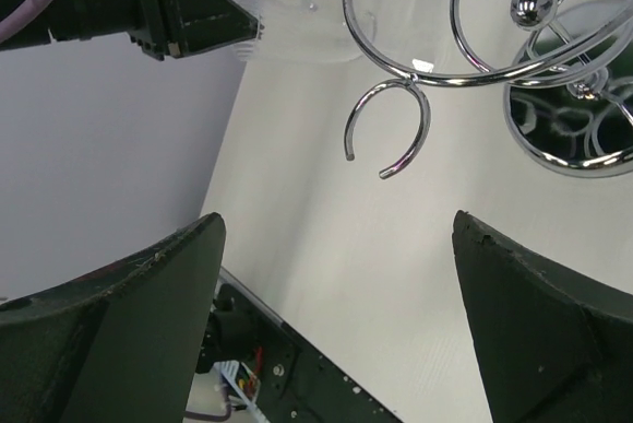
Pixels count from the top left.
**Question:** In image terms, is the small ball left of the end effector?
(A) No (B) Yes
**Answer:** A

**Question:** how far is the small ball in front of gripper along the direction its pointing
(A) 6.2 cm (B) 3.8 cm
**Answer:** B

